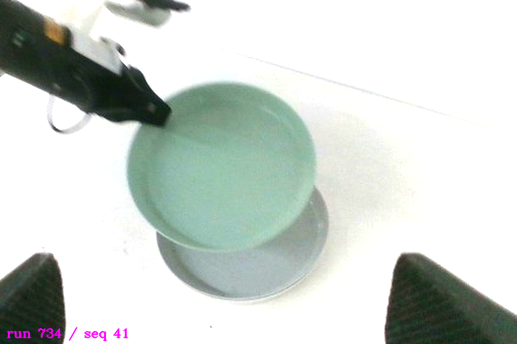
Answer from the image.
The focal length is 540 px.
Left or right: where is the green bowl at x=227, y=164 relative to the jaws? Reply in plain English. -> Right, I think.
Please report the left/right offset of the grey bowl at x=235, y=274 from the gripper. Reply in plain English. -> My estimate is 3.4 cm right.
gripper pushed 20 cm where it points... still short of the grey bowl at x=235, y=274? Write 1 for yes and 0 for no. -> 1
